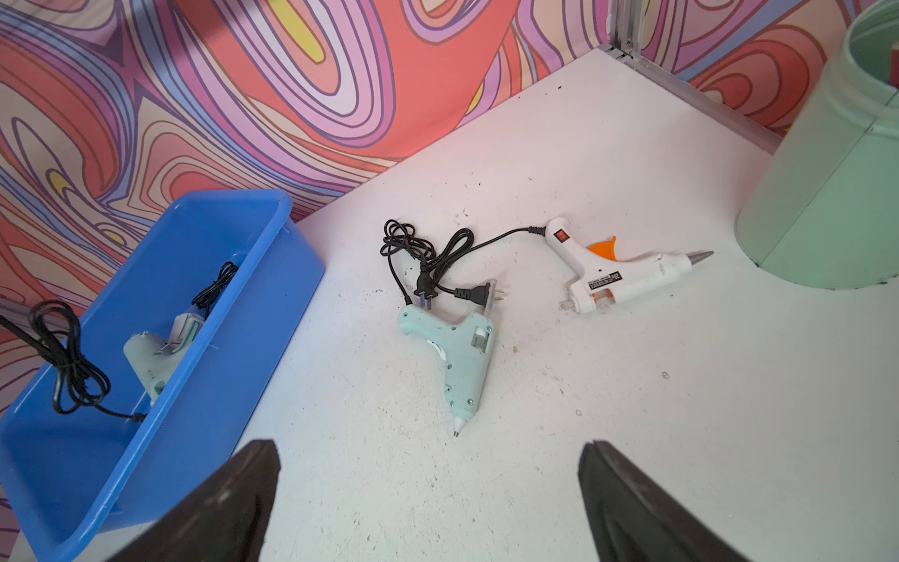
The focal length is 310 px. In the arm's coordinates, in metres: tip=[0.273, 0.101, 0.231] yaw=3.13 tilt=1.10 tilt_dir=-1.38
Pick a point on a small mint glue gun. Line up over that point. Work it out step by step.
Small mint glue gun: at (463, 342)
Going straight down, the gripper lands at: (531, 492)
Gap right in the picture: about -0.047 m
Gap up in the picture: about 0.125 m
Picture right, in the arm's axes = (cos(yaw), sin(yaw)) = (cos(3.13), sin(3.13)) = (-1.000, 0.012)
Picture up, in the arm's axes = (-sin(yaw), cos(yaw)) = (-0.012, -1.000)
Move = gap right * picture right + gap up * picture up = -0.047 * (-1.000, 0.012) + 0.125 * (-0.012, -1.000) = (0.045, -0.126) m
New position = tip + move = (0.273, 0.101) + (0.045, -0.126) = (0.318, -0.025) m
Length of the move = sqrt(0.045^2 + (-0.126)^2) = 0.134 m
Lined up before the move (within 0.02 m)? 0.134 >= 0.02, so no
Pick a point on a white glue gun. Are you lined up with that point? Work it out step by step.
White glue gun: at (610, 277)
Going straight down, the gripper lands at: (531, 492)
Gap right in the picture: about 0.105 m
Gap up in the picture: about 0.165 m
Picture right, in the arm's axes = (cos(yaw), sin(yaw)) = (cos(3.13), sin(3.13)) = (-1.000, 0.012)
Picture up, in the arm's axes = (-sin(yaw), cos(yaw)) = (-0.012, -1.000)
Move = gap right * picture right + gap up * picture up = 0.105 * (-1.000, 0.012) + 0.165 * (-0.012, -1.000) = (-0.107, -0.164) m
New position = tip + move = (0.273, 0.101) + (-0.107, -0.164) = (0.166, -0.063) m
Length of the move = sqrt((-0.107)^2 + (-0.164)^2) = 0.196 m
Lined up (within 0.02 m)? 0.196 >= 0.02, so no
